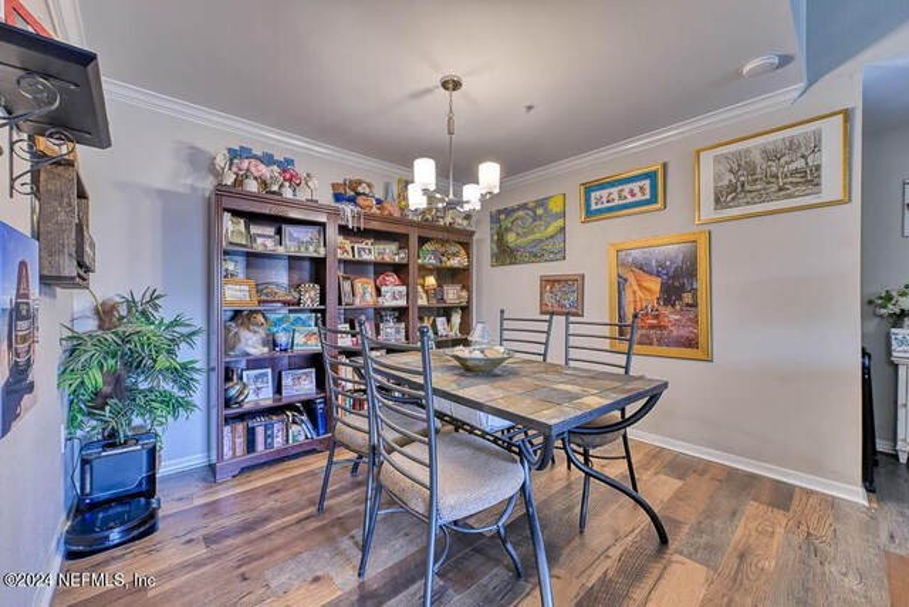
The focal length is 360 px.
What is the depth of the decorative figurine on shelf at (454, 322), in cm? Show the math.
Endpoints: (455, 308), (454, 336)
True size ≈ 31.4 cm
Size in pixels = √((455 − 454)² + (336 − 308)²) = 28 px
Depth = focal length × true size / size in pixels = 360 × 31.4 / 28 = 403.7 cm
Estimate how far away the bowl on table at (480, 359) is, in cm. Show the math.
Endpoints: (447, 354), (513, 354)
True size ≈ 32.7 cm
Size in pixels = 513 − 447 = 66 px
Depth = focal length × true size / size in pixels = 360 × 32.7 / 66 = 178.4 cm
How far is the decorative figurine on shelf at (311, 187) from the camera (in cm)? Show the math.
Endpoints: (310, 172), (311, 201)
True size ≈ 22.5 cm
Size in pixels = √((311 − 310)² + (201 − 172)²) = 29 px
Depth = focal length × true size / size in pixels = 360 × 22.5 / 29 = 279.3 cm
